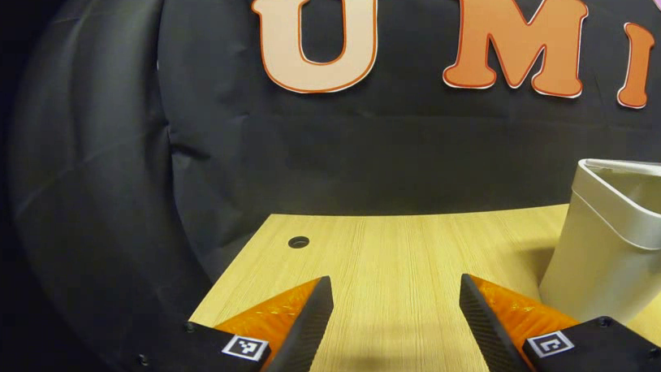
Of the spot at column 492, row 343 and the spot at column 170, row 175, the camera is farther from the spot at column 170, row 175.
From the viewpoint of this photo, the light wooden table at pixel column 392, row 253 is 22.4 inches away.
Relative to the camera, the spot at column 404, row 162 sits at a depth of 23.3 inches.
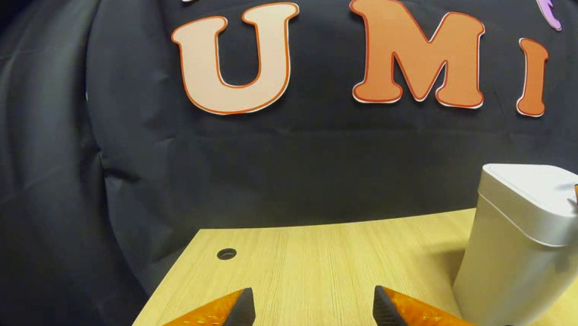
Of the spot at column 360, row 215 and the pale wooden bench at pixel column 310, row 266, the camera is farther from the spot at column 360, row 215.
From the viewpoint of this photo, the spot at column 457, row 277 is 13.8 inches away.
Relative to the camera, the spot at column 236, row 95 sits at a depth of 21.0 inches.
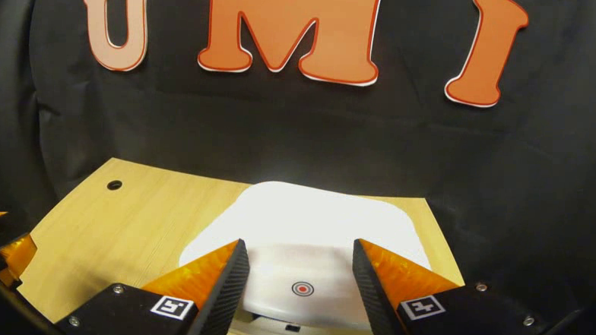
Of the spot at column 283, row 67 and the spot at column 497, row 219, the camera is farther from the spot at column 497, row 219.
From the viewpoint of this photo, the spot at column 324, row 96 is 17.8 inches away.
Relative to the camera, the spot at column 491, row 200 sits at a depth of 22.0 inches.
